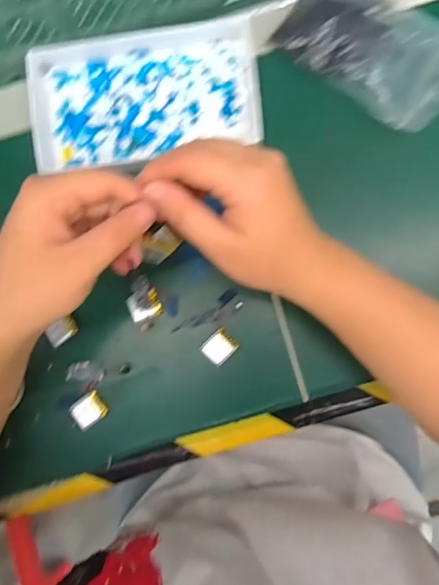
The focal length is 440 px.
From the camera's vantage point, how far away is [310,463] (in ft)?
1.506

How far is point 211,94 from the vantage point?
0.366m

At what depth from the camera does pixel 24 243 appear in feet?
0.801

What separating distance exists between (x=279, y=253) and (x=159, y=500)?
320mm

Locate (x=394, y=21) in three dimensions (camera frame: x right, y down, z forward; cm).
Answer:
(13.4, -20.8, 34.0)

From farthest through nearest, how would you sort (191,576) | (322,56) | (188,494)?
(188,494) > (322,56) > (191,576)

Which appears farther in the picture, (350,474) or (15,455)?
(350,474)

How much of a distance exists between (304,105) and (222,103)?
2.72 inches

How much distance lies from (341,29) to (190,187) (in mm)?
199

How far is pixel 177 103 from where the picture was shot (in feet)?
1.204

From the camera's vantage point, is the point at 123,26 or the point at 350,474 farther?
the point at 350,474

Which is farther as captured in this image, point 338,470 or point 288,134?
point 338,470

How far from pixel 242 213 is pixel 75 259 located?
0.312ft

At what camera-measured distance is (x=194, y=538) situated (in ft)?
1.101

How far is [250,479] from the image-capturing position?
44.5 cm

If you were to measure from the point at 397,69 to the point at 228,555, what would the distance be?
37.9 centimetres

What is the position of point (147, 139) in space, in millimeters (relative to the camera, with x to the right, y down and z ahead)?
(-60, -127, 371)

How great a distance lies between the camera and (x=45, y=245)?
24.5 centimetres

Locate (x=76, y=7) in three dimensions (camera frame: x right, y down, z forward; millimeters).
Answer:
(-123, -245, 382)

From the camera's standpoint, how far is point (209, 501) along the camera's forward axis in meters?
0.392

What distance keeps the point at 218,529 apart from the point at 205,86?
1.170ft

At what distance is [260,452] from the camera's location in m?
0.470

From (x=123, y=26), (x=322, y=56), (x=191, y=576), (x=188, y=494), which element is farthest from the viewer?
(x=188, y=494)
